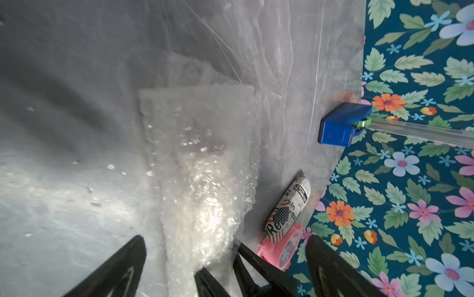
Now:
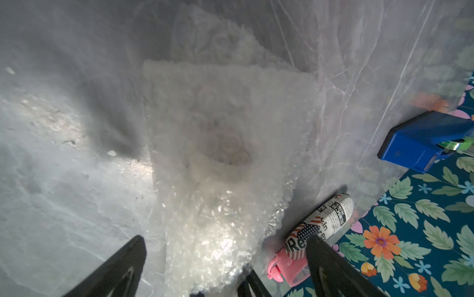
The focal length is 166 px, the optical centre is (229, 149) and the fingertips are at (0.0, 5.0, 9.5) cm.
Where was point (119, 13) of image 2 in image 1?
[114, 59]
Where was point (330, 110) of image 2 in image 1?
[274, 110]
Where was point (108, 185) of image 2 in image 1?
[108, 196]
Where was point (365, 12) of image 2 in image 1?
[280, 42]
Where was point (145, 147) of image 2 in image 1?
[138, 158]
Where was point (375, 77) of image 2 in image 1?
[299, 83]
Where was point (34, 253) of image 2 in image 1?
[38, 279]
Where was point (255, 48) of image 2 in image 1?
[213, 73]
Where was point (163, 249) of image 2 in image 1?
[160, 254]
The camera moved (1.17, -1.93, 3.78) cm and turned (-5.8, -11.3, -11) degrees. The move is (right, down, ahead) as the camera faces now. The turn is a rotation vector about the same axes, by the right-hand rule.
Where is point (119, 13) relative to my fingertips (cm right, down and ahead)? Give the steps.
Match in image 1: (114, 59)
Lens distortion: small
Without the rotation = (114, 59) rotated by (5.8, 11.3, 11) degrees = (171, 29)
Parallax in x = 171 - 119 = 52 px
Pixels from centre = 171 - 229 = -58 px
Depth = (focal length * move right - pixels from centre * move ahead) / parallax = (166 * 1.17 - (-58) * 3.78) / 52 = (194.22 - (-219.24)) / 52 = 413.46 / 52 = 8.0 cm
Right of the camera ≈ -5.3 cm
Down from the camera ≈ -6.1 cm
From the fingertips = (right, down, depth) - fingertips = (-5.3, -6.1, 8.0) - (0.0, 5.0, 9.5) = (-5.3, -11.1, -1.5) cm
If I closed now, would that point be between the fingertips? no
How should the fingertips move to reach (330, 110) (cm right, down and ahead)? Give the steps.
Match in image 1: (274, 110)
Lens distortion: small
Without the rotation = (274, 110) rotated by (5.8, 11.3, 11) degrees = (323, 102)
Parallax in y = 102 - 110 = -8 px, too small to triangulate
Estimated depth ≈ 19.5 cm
Right of the camera ≈ 11.9 cm
Down from the camera ≈ -4.4 cm
From the fingertips = (right, down, depth) - fingertips = (11.9, -4.4, 19.5) - (0.0, 5.0, 9.5) = (11.9, -9.4, 10.0) cm
If I closed now, would that point be between the fingertips? no
